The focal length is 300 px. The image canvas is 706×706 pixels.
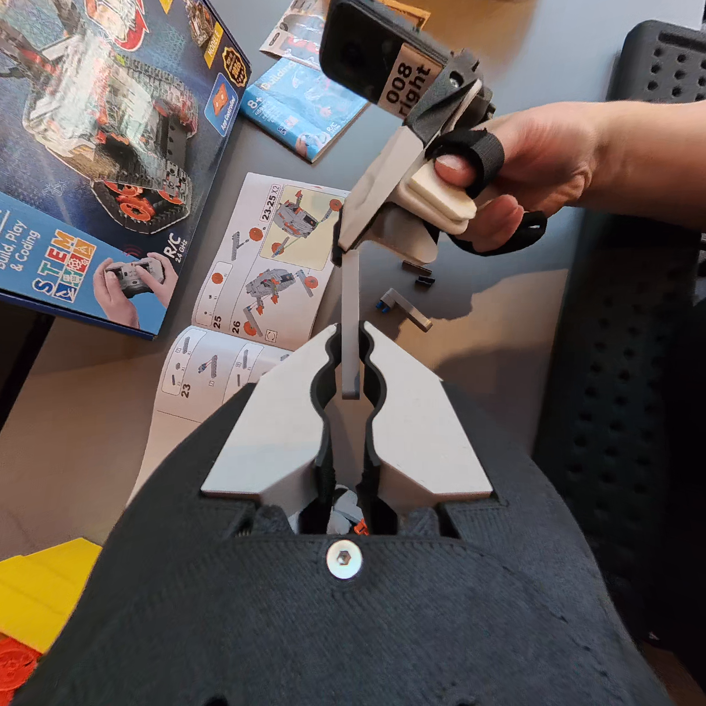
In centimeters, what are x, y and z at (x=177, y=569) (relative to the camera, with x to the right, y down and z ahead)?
(-2.9, 3.6, 4.9)

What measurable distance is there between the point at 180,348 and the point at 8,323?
0.21m

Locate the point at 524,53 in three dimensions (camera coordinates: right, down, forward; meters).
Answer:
(0.196, -0.343, 0.339)

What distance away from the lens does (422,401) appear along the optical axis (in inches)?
3.46

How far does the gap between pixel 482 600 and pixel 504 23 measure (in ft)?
1.79

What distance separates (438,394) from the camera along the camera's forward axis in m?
0.09

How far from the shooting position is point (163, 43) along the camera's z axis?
0.823ft

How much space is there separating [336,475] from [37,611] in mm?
208

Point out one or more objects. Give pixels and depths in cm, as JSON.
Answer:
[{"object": "grey beam", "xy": [350, 324], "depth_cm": 13.2}]

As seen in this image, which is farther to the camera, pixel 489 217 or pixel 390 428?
pixel 489 217

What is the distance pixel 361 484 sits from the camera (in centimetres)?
26.7

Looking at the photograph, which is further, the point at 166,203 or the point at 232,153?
the point at 232,153

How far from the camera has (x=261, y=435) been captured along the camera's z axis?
7.8 centimetres

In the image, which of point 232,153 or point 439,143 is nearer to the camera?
point 439,143

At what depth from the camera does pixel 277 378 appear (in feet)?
0.32

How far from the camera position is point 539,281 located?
0.29 m

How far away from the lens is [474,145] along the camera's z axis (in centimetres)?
14.9

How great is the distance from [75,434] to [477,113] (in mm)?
441
